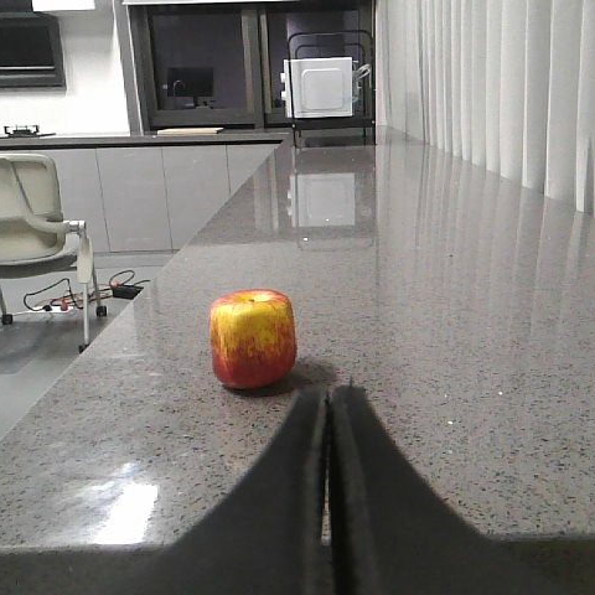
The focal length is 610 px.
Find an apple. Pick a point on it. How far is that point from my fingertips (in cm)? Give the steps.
Where the fingertips would meet: at (332, 430), depth ≈ 12.0 cm
Apple: at (253, 339), depth ≈ 43.1 cm
Forward = object depth − fingertip depth = 43.1 − 12.0 = 31.1 cm
Right of the fingertips ≈ -5.5 cm
Down from the fingertips ≈ 1.3 cm
Straight-line distance = √(forward² + right² + down²) = √(31.1² + (-5.5)² + 1.3²) = 31.6 cm
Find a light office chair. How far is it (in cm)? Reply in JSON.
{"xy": [9, 211], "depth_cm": 251.1}
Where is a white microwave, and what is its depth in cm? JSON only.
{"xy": [320, 86], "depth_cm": 274.9}
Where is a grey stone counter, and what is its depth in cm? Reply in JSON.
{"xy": [520, 373], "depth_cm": 46.6}
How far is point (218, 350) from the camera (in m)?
0.437
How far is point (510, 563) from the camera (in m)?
0.065
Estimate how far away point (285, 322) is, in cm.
44.2
